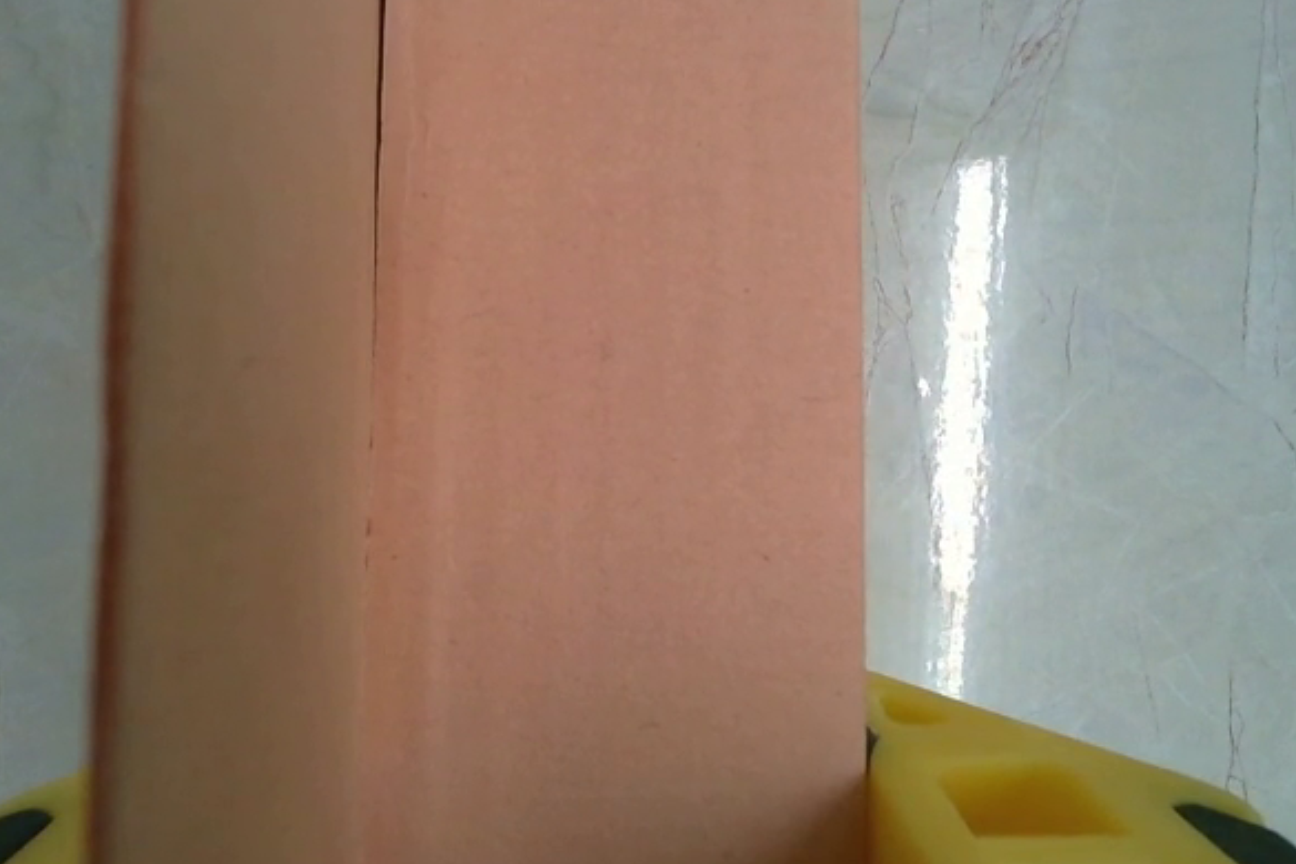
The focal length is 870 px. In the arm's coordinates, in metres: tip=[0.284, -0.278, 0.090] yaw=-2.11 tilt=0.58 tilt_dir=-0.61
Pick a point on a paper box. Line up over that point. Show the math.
Paper box: pixel (614, 413)
Where the gripper would land: (608, 719)
Gap right in the image ≈ -0.001 m
Gap up in the image ≈ 0.029 m
Image right, in the arm's axes = (cos(yaw), sin(yaw)) = (cos(-2.11), sin(-2.11)) = (-0.513, -0.858)
Image up, in the arm's axes = (-sin(yaw), cos(yaw)) = (0.858, -0.513)
Move = gap right × image right + gap up × image up = -0.001 × (-0.513, -0.858) + 0.029 × (0.858, -0.513) = (0.025, -0.014) m
Target = tip + move = (0.284, -0.278) + (0.025, -0.014) = (0.309, -0.292) m
Length of the move = √(0.025² + (-0.014)²) = 0.029 m
Already lined up (within 0.02 m)? 0.029 ≥ 0.02, so no
